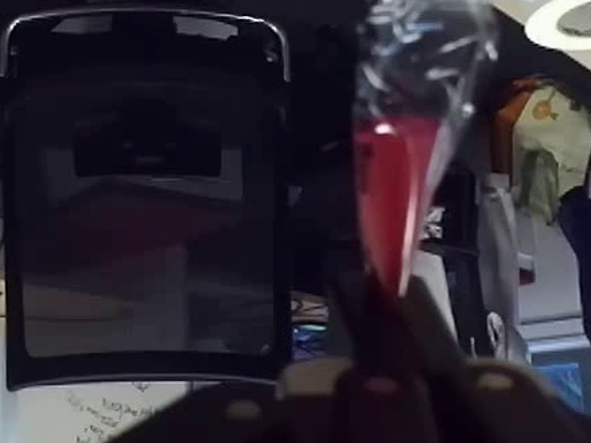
(1) Camera distance of the surface at (551, 257)?
A. 16 feet
B. 35 feet
C. 24 feet
D. 11 feet
Solution: D
(2) Does the camera see the surface at (392, 210) from a shorter distance than the surface at (233, 34)?
A. No
B. Yes
Solution: B
(3) Under 20 feet from the camera, the surface at (544, 344)?
A. No
B. Yes
Solution: B
(4) When you look at this photo, can you tell me which of the two, the surface at (159, 8) or the surface at (563, 309), is positioned farther away from the camera that took it?
A. the surface at (159, 8)
B. the surface at (563, 309)
Solution: B
(5) Find the depth of the surface at (135, 366). Roughly is fine.
Solution: 7 feet
